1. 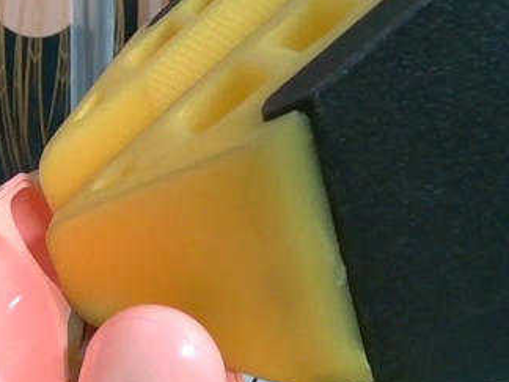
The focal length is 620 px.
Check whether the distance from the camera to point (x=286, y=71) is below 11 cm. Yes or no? yes
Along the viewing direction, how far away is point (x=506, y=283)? 6.8 cm
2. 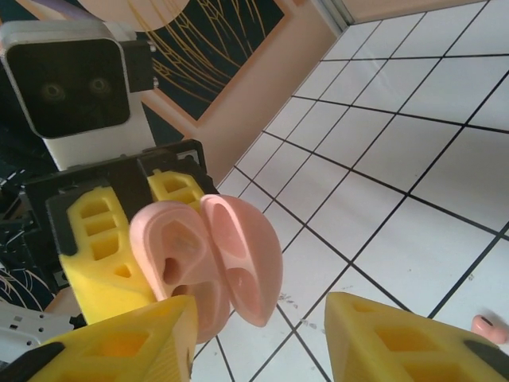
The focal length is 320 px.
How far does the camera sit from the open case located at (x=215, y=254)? 11.1 cm
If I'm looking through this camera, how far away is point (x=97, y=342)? 6.6 cm
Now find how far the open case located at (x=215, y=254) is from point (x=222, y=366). 35.6 cm
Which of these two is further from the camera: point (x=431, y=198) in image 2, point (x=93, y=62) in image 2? point (x=431, y=198) in image 2
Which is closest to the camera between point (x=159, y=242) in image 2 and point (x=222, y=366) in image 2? point (x=159, y=242) in image 2
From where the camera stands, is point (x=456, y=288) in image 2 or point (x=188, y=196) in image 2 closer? point (x=188, y=196) in image 2
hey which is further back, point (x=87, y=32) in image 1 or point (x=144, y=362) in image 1 point (x=87, y=32) in image 1
